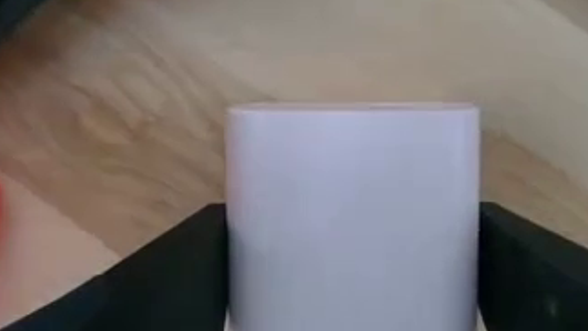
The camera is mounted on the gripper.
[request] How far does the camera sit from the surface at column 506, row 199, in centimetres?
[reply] Estimated at 12.0 cm.
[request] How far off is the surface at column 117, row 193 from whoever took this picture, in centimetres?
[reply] It's roughly 13.1 cm from the lens.
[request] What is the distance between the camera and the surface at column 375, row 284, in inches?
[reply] Roughly 3.9 in.
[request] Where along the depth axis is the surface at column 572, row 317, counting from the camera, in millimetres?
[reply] Looks like 74 mm.
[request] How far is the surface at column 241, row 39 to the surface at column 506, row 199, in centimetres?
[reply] 6.4 cm or so.
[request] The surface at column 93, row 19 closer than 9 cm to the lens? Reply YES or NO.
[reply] NO
